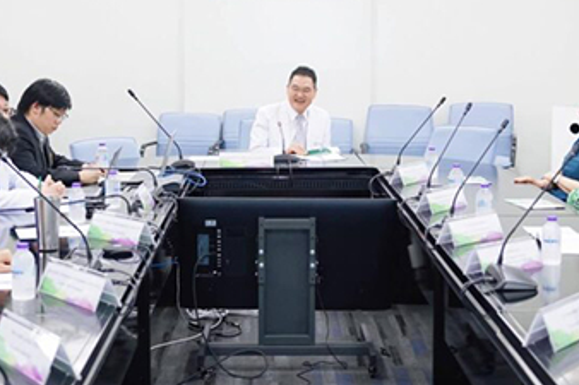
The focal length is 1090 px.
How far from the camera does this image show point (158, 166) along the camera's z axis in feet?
18.9

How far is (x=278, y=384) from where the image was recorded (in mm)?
4240

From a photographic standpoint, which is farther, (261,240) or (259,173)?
(259,173)

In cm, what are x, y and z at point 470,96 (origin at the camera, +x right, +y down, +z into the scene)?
(139, -74, 834)

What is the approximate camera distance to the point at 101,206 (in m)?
4.18

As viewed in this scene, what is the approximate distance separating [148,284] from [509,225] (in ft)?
4.28

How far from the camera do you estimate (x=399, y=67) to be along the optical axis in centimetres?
833

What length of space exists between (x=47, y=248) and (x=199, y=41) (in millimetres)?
5185

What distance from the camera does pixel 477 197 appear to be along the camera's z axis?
14.0 feet

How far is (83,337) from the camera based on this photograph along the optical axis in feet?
7.51

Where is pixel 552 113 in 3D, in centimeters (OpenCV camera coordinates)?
(199, -60, 819)

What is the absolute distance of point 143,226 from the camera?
3493 millimetres

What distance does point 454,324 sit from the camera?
147 inches

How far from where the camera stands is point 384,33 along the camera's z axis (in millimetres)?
8305

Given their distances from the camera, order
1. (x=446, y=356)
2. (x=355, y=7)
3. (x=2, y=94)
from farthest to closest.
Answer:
(x=355, y=7)
(x=2, y=94)
(x=446, y=356)

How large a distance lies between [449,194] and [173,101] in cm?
449

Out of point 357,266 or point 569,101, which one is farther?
point 569,101

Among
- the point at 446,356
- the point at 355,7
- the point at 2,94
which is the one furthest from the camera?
the point at 355,7

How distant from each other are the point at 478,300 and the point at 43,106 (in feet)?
9.55

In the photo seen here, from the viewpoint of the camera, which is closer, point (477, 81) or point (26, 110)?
point (26, 110)

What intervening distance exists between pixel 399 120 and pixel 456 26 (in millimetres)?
916

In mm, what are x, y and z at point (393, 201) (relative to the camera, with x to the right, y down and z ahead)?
(434, 36, 4551)

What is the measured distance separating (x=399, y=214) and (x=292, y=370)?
2.54ft
